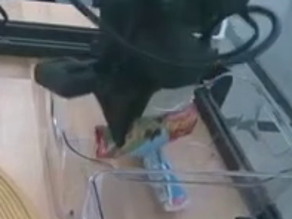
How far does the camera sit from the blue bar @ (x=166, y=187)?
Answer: Roughly 52.4 centimetres
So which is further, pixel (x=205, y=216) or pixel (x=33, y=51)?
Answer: Pixel (x=33, y=51)
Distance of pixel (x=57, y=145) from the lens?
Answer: Roughly 57.9 centimetres
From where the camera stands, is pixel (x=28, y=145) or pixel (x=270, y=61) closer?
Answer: Pixel (x=28, y=145)
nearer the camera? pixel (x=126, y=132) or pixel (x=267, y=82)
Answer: Pixel (x=126, y=132)
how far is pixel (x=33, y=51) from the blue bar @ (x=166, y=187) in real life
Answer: Roughly 32.3 centimetres
